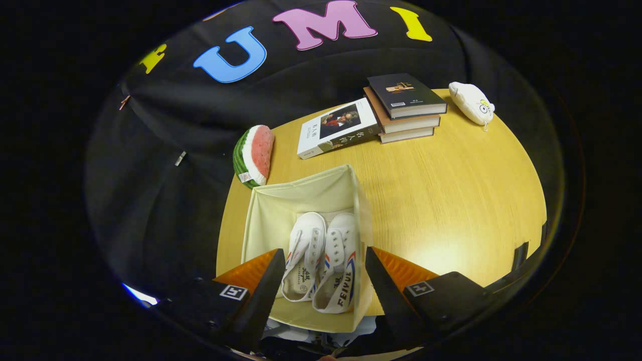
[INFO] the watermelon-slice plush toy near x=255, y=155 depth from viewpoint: 520 millimetres
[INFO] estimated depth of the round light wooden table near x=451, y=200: 287 millimetres
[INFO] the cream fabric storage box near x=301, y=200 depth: 342 millimetres
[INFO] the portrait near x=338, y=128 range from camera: 449 millimetres
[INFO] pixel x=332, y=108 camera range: 664 millimetres
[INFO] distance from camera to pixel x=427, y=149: 370 millimetres
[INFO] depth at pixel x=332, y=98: 678 millimetres
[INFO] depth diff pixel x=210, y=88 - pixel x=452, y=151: 173 millimetres
